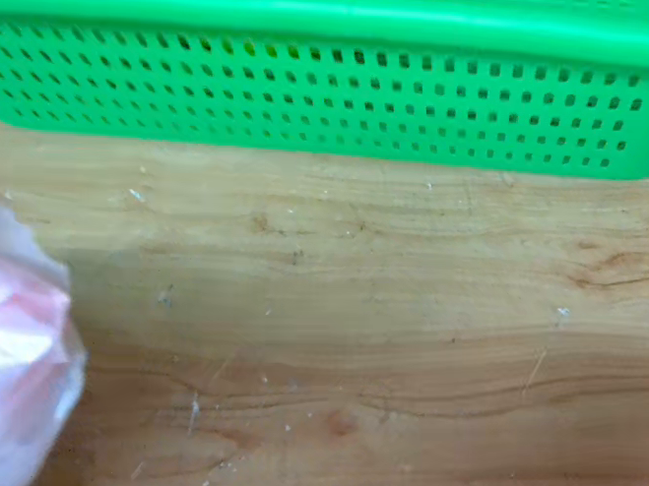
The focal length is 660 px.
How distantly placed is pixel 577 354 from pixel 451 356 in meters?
0.04

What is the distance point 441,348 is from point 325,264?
0.05 m

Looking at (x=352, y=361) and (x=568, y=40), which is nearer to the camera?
(x=568, y=40)

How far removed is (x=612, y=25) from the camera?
0.16 meters

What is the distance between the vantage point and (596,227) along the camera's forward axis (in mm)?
239

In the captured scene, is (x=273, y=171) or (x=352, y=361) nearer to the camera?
(x=352, y=361)

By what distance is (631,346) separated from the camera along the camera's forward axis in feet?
0.69

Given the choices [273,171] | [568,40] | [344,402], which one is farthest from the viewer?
[273,171]

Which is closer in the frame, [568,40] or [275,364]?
[568,40]

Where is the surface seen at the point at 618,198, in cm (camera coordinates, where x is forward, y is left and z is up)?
(24.4, -11.7, 1.6)

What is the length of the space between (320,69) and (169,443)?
0.386 feet

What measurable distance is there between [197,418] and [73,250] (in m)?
0.09

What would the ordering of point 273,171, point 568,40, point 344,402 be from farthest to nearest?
point 273,171 > point 344,402 > point 568,40

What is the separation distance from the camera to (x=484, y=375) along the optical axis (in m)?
0.22

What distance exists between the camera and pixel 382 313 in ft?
0.77

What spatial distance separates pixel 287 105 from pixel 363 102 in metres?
0.03

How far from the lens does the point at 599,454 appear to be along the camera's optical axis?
7.65 inches

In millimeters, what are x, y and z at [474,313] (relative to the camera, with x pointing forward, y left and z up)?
(228, -53, -23)

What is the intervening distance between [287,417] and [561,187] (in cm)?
13.0

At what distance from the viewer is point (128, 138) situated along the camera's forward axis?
1.002 feet

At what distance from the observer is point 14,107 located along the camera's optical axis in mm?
291

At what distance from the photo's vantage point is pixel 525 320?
223 millimetres

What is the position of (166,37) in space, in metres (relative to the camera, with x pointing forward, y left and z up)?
(0.223, 0.048, 0.062)
